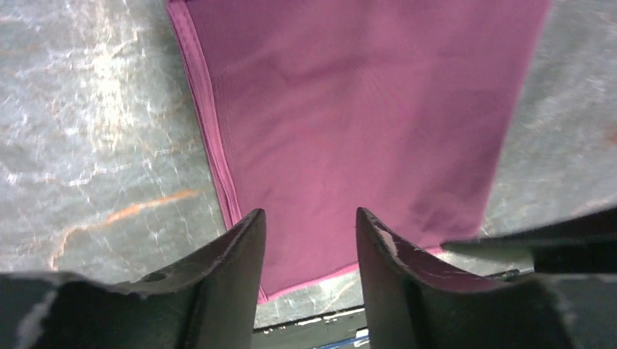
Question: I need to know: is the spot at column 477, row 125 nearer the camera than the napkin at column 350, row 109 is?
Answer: no

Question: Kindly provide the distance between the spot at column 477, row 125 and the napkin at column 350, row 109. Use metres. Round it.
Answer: around 0.13 metres

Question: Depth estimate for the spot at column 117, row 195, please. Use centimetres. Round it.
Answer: around 18 centimetres

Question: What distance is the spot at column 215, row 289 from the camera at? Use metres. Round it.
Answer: around 0.08 metres

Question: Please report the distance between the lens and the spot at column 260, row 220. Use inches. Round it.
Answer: around 5 inches

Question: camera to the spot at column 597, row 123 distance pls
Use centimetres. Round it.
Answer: around 34 centimetres

